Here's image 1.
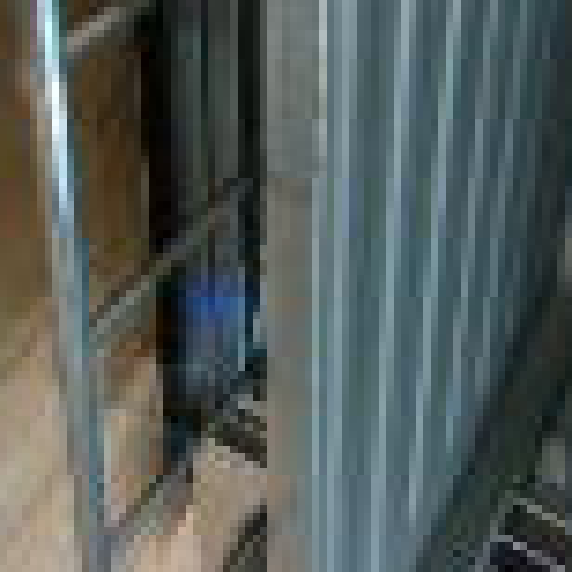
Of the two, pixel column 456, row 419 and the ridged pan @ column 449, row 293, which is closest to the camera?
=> ridged pan @ column 449, row 293
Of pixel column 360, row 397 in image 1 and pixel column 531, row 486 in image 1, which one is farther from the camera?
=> pixel column 531, row 486 in image 1
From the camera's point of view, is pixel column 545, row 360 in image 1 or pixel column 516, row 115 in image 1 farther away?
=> pixel column 545, row 360 in image 1
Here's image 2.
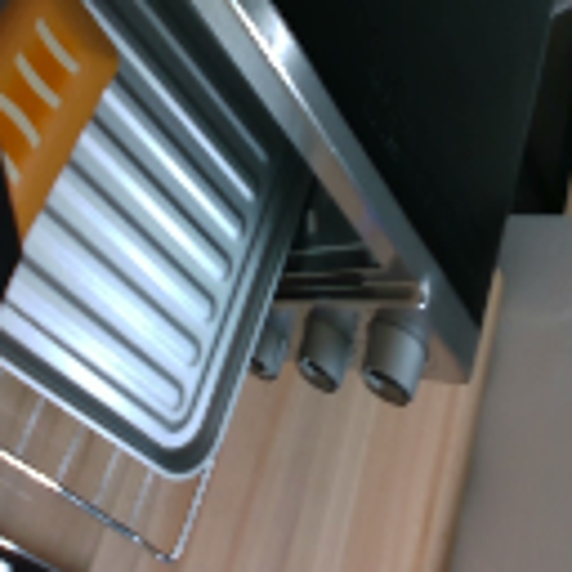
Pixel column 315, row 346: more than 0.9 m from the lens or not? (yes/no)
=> no
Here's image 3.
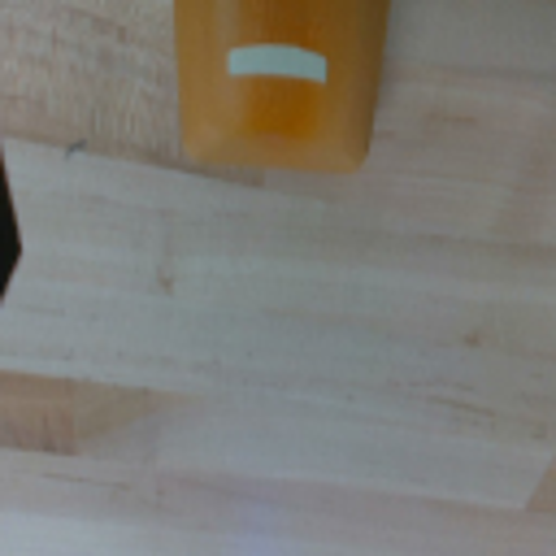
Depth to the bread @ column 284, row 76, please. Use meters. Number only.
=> 0.119
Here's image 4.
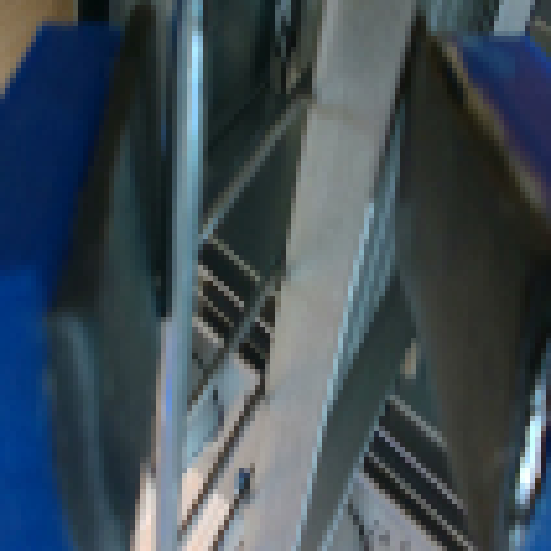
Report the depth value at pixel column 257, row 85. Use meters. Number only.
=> 0.291
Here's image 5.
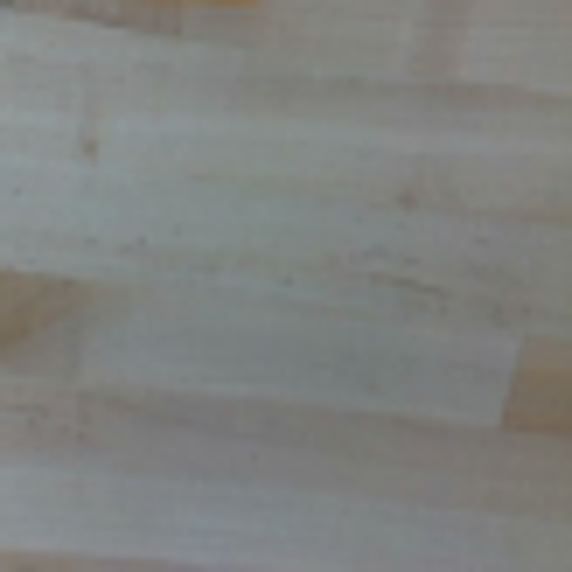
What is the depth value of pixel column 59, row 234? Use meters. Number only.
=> 0.293
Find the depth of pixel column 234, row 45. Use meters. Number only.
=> 0.268
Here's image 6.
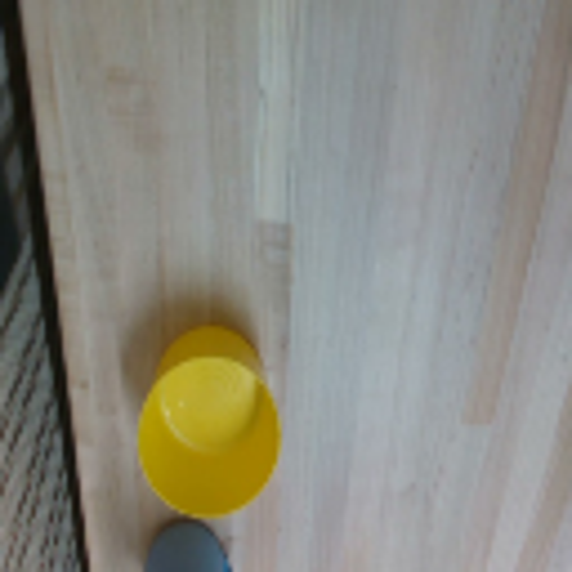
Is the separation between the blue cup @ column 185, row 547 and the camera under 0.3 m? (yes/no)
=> no
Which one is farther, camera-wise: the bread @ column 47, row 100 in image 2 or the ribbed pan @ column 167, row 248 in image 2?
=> ribbed pan
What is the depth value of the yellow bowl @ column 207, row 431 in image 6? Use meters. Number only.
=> 0.482
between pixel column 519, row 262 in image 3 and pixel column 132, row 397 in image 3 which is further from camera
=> pixel column 132, row 397 in image 3
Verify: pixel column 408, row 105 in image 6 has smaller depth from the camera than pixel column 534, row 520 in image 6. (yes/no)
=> yes
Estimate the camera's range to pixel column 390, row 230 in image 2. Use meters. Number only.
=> 0.271
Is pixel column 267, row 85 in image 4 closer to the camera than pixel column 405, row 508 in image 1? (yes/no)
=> no
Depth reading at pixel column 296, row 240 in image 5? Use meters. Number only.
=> 0.301
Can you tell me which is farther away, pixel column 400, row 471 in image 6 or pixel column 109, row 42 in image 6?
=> pixel column 400, row 471 in image 6
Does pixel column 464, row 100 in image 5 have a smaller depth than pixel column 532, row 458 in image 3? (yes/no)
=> no
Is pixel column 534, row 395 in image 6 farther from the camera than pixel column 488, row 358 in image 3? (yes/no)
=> yes
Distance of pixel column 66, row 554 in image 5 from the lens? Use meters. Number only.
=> 0.356
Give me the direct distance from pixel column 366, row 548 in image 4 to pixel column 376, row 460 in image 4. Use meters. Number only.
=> 0.030
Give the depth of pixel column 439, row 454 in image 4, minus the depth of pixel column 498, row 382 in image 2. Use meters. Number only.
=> -0.504
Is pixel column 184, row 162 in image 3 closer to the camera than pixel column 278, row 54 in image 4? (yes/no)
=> yes
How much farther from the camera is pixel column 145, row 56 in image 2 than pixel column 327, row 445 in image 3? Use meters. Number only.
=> 0.093
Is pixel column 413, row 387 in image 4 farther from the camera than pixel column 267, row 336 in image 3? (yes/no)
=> yes
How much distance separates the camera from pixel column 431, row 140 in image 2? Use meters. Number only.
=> 0.295
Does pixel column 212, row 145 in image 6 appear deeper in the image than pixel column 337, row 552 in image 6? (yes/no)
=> no
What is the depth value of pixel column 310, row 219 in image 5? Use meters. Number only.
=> 0.297
